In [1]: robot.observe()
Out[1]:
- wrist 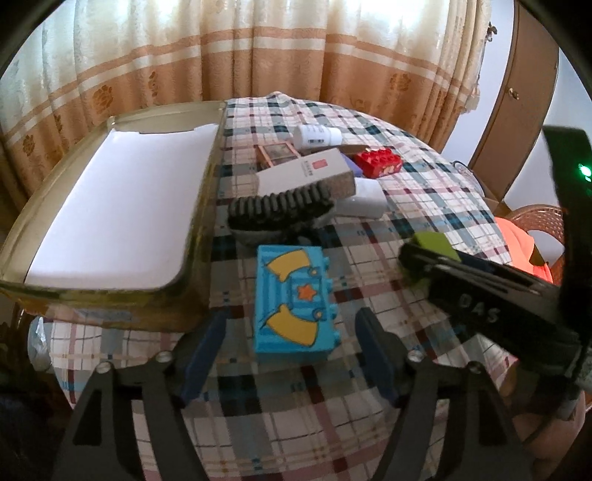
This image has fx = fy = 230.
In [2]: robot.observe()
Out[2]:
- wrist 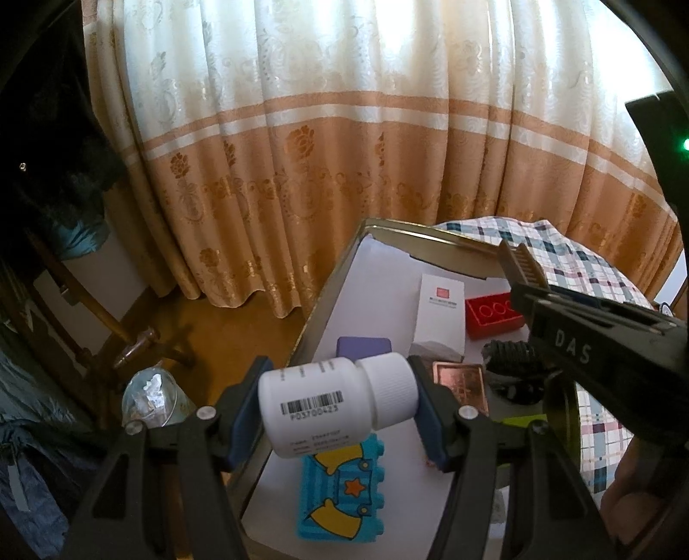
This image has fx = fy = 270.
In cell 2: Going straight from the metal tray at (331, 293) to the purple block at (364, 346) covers 5 centimetres.
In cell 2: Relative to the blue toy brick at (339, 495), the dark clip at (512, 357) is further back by 5 centimetres.
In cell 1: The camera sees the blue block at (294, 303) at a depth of 11 centimetres.
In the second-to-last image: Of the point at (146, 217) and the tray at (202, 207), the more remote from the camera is the point at (146, 217).
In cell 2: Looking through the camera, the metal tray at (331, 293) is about 21 centimetres away.
